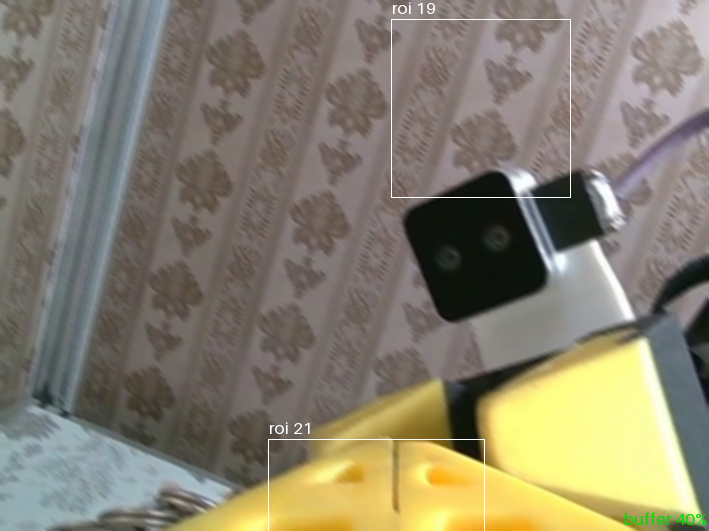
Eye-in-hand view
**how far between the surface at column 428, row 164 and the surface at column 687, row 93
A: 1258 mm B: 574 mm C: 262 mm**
C

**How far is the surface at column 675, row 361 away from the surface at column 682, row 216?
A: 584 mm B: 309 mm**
A

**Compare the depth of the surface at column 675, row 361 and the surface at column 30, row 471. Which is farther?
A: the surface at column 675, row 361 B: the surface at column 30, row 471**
B

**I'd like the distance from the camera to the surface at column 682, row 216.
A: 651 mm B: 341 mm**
A

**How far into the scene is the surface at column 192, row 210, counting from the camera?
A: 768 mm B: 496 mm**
A

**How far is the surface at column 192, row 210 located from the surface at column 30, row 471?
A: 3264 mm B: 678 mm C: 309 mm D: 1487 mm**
C

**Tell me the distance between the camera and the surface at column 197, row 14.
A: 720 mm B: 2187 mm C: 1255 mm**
A

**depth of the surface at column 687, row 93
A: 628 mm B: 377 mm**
A

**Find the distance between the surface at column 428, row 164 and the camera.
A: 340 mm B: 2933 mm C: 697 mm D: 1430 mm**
C

